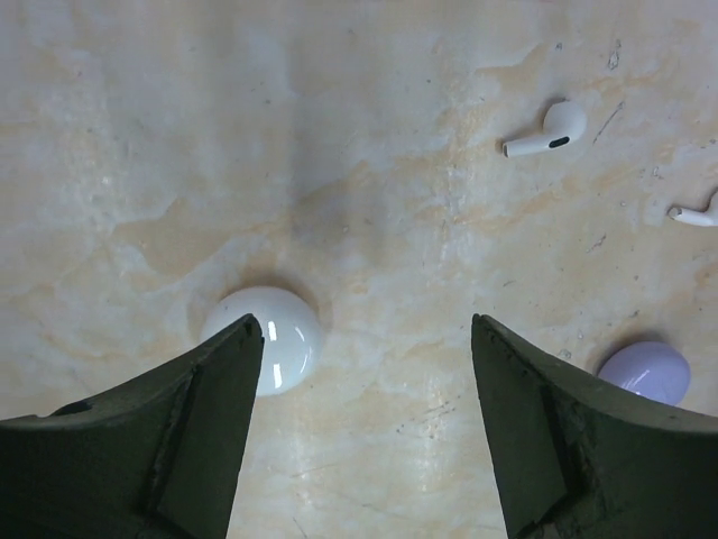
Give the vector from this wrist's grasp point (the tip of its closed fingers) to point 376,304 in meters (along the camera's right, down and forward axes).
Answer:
(0.004, -0.003, 0.051)

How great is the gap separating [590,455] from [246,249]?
0.14 metres

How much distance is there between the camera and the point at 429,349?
0.22 m

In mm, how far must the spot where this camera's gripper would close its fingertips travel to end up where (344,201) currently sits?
55

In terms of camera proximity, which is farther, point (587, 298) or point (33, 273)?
point (587, 298)

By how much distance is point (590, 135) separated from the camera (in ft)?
0.60

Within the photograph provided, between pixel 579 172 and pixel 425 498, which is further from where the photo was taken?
pixel 425 498

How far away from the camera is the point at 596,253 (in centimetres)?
21.0

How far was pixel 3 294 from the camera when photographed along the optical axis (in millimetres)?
169

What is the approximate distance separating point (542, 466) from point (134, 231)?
0.16 m

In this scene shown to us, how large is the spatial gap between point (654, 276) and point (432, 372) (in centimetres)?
12.4

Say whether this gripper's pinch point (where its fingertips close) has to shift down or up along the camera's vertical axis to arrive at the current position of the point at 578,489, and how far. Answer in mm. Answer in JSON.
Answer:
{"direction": "down", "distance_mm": 18}

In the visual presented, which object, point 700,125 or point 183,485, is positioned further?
point 700,125

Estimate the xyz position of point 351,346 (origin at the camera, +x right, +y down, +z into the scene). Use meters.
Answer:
(-0.006, 0.036, 0.208)

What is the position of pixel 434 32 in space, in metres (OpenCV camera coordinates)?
(0.025, -0.085, 0.156)

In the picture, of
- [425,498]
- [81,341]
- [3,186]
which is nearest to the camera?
[3,186]

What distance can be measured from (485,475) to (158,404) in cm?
24.0

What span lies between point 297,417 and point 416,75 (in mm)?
166

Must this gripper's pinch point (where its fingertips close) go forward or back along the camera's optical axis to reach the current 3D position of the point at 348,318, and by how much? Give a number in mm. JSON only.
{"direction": "forward", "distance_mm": 52}

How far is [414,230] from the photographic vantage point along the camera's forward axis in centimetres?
18.8

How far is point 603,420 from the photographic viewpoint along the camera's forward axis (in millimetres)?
66

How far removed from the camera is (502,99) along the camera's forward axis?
17.1 centimetres

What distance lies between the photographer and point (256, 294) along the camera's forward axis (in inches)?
7.18

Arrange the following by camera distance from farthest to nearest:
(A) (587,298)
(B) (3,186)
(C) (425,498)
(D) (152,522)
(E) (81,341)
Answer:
(C) (425,498) → (A) (587,298) → (E) (81,341) → (B) (3,186) → (D) (152,522)

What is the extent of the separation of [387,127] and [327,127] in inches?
0.91

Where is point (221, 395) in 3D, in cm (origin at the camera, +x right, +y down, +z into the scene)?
(-3.5, 3.1, 10.7)

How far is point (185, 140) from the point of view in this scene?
0.16 m
